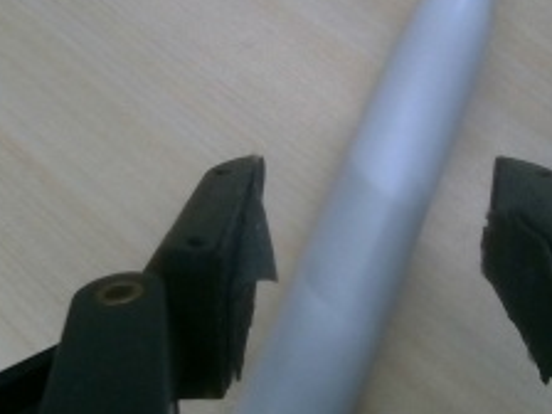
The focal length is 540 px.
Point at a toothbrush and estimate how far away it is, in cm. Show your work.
Location: (395, 161)
Edges: (350, 150), (434, 187)
Span in the image = √((434 − 350)² + (187 − 150)²) = 92 px
Physical span ≈ 2.4 cm
Distance from the camera = focal length × physical span / span in the image = 540 × 2.4 / 92 = 14.1 cm
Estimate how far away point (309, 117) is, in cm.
15.9
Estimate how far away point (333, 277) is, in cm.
12.9
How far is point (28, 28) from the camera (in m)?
0.169
